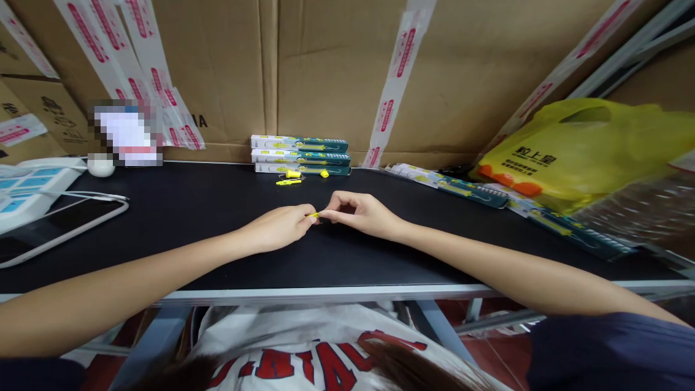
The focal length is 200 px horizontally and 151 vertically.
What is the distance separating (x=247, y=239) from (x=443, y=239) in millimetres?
236

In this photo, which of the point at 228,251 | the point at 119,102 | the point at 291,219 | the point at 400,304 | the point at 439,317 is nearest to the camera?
the point at 228,251

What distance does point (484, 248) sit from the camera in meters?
0.28

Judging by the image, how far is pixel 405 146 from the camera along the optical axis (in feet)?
1.84

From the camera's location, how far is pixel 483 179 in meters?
0.59

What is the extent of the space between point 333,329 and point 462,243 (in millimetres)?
218

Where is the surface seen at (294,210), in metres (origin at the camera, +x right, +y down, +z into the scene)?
(-0.069, 0.025, 0.253)

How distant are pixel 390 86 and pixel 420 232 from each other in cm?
37.6

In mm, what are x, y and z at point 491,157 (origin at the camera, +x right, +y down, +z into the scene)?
(315, -116, 565)

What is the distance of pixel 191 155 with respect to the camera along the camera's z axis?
403 millimetres

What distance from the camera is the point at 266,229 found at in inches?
8.16

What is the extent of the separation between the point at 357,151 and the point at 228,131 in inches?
12.36

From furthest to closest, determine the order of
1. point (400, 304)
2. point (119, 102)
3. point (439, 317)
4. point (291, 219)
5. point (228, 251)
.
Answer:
point (400, 304) > point (439, 317) > point (119, 102) > point (291, 219) > point (228, 251)

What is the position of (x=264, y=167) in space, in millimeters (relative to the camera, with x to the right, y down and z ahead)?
(-186, -83, 422)

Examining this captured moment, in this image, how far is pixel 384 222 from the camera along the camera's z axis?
0.28m

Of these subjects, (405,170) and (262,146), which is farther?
(405,170)

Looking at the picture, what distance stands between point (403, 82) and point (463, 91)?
0.431 ft

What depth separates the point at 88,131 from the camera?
295mm

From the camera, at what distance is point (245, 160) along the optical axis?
453 mm

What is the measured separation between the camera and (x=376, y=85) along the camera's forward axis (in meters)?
0.42

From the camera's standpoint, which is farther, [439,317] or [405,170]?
[405,170]

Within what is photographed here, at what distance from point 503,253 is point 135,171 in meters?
0.65

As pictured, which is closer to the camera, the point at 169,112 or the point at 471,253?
the point at 471,253
